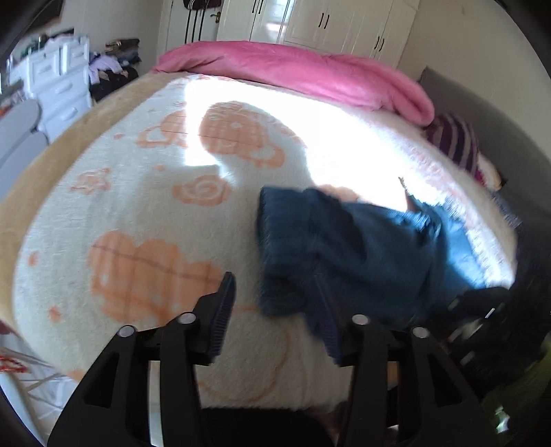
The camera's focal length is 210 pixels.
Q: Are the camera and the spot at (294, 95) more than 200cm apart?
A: No
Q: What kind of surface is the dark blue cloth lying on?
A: It is lying on a bed covered with a pale sheet that has an orange pattern.
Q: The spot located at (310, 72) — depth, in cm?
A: 68.2cm
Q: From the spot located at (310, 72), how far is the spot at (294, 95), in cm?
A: 19.0cm
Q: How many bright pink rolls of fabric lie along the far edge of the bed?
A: Just one
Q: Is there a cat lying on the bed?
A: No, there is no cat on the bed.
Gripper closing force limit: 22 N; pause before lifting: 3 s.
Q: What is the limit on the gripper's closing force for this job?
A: 22 N
